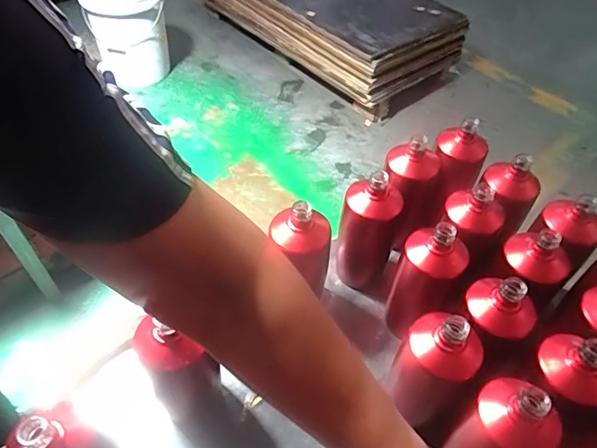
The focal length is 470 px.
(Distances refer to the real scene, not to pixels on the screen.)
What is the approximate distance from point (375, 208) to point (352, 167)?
1069 mm

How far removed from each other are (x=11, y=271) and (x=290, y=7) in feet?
4.549

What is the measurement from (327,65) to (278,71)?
29.0cm

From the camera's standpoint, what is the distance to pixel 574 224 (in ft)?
2.058

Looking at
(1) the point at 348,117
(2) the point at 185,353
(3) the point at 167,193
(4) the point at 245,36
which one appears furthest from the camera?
(4) the point at 245,36

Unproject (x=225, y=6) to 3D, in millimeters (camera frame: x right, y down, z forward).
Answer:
(-330, -985, 2137)

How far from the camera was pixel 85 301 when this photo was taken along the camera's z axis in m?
1.299

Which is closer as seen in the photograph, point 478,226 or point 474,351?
point 474,351

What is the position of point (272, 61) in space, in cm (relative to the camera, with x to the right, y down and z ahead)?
(-11.6, -72.5, 210.2)

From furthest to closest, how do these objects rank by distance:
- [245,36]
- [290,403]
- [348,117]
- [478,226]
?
[245,36]
[348,117]
[478,226]
[290,403]

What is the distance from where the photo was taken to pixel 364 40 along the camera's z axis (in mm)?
1756

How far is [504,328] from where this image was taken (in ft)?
1.732

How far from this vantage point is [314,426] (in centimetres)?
34.8

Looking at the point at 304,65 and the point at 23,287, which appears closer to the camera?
the point at 23,287

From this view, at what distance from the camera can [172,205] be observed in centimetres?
27.8

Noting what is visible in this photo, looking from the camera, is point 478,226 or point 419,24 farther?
point 419,24

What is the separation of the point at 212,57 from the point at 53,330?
126.3cm

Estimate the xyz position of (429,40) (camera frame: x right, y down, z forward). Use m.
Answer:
(0.498, -0.697, 1.791)

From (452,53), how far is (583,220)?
1.531m

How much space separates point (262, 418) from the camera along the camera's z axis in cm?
61.6

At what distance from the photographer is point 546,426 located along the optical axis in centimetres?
46.5

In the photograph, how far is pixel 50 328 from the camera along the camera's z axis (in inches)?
50.64

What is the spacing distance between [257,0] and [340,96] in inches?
21.30
